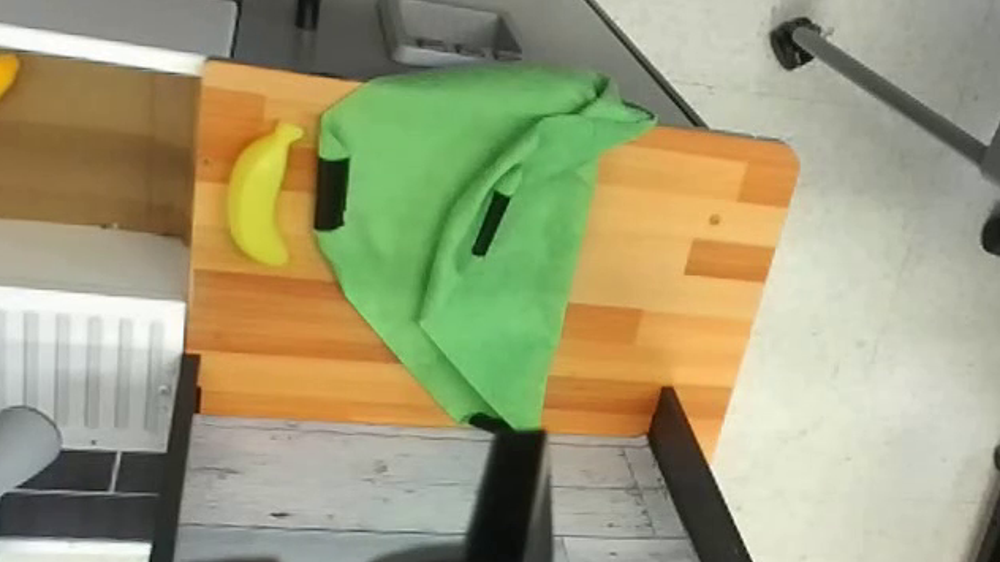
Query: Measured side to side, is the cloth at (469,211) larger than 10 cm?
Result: Yes.
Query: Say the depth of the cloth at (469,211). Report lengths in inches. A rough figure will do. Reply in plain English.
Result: The cloth at (469,211) appears at a camera distance of 28 in.
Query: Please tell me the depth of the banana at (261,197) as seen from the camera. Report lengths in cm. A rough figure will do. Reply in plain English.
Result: The banana at (261,197) has a depth from the camera of 71 cm.
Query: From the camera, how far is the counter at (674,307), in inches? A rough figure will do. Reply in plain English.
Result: From the viewpoint of this photo, the counter at (674,307) is 31 in away.
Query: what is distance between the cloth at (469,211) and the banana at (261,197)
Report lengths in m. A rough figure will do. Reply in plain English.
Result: From the cloth at (469,211) to the banana at (261,197) it is 0.13 m.
